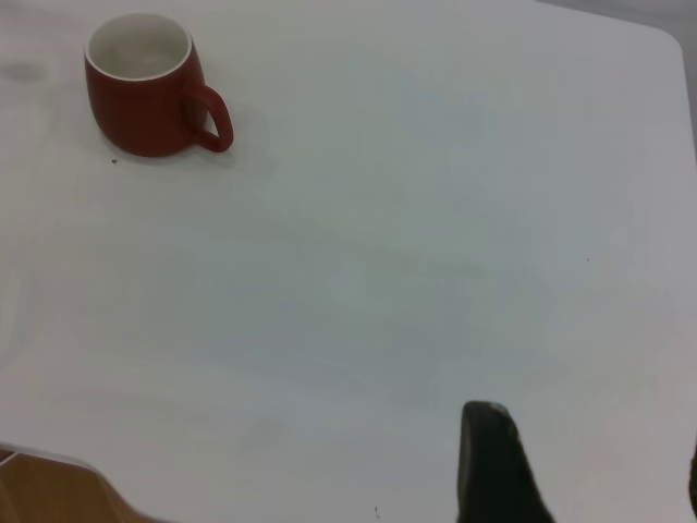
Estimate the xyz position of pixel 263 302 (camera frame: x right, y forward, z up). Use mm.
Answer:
(-63, 521, -28)

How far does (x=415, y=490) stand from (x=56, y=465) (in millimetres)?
245

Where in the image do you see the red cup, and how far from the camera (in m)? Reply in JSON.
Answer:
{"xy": [146, 96], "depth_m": 0.518}

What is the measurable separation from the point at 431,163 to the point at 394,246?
9.9 centimetres

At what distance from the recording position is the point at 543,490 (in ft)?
1.53

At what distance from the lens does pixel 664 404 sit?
1.665 feet

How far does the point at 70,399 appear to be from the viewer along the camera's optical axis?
1.543 ft

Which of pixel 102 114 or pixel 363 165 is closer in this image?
pixel 102 114

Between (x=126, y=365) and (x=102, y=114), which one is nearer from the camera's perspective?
(x=126, y=365)

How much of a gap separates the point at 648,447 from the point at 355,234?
275mm

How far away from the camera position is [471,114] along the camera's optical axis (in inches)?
25.29

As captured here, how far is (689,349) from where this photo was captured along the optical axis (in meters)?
0.53

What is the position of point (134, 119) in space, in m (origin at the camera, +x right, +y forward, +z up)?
(-0.167, 0.536, 0.119)

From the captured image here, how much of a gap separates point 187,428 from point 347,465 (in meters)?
0.12

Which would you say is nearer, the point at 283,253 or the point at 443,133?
the point at 283,253

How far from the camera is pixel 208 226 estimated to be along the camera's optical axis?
21.75 inches

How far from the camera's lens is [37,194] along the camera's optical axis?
554mm

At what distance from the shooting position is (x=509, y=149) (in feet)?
2.05
